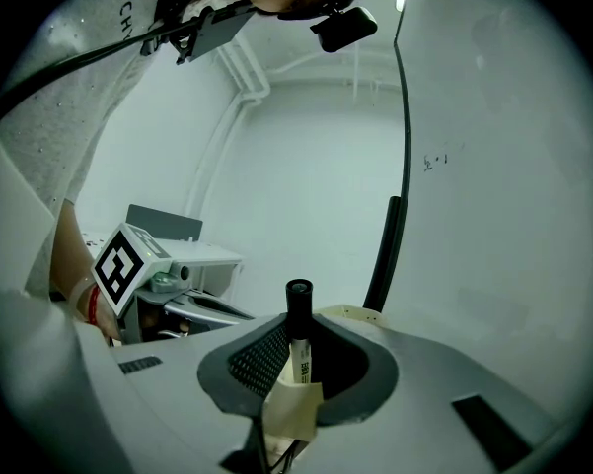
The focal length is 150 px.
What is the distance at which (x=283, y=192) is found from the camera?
1.57 metres

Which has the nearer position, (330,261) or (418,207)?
(418,207)

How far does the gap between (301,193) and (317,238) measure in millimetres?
500

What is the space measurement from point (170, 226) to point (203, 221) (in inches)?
20.93

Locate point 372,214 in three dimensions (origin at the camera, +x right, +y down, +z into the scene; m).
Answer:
(0.738, -0.221, 1.344)

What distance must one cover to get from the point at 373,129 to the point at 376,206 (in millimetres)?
855

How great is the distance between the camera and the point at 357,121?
1.32m

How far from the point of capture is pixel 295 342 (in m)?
0.10

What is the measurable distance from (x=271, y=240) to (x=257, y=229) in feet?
0.74

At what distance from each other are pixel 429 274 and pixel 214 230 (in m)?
2.09

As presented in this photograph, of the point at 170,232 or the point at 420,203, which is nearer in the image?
the point at 420,203

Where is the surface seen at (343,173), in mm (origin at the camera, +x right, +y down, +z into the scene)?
(478, -640, 1400)

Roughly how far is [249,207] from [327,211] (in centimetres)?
88.6

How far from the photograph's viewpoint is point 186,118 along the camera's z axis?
113.2 cm

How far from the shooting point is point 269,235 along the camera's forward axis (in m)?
1.61

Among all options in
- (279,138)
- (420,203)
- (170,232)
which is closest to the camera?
(420,203)

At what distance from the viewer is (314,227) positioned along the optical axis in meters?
1.49

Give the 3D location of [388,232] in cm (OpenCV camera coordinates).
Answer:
(13.0, -0.7, 19.1)

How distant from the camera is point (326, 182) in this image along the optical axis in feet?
4.75

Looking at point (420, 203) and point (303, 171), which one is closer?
point (420, 203)

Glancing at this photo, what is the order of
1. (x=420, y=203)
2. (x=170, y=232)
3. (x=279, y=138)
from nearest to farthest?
(x=420, y=203) < (x=170, y=232) < (x=279, y=138)

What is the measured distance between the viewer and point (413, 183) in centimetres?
15.4

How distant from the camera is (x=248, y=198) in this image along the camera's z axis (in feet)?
5.49
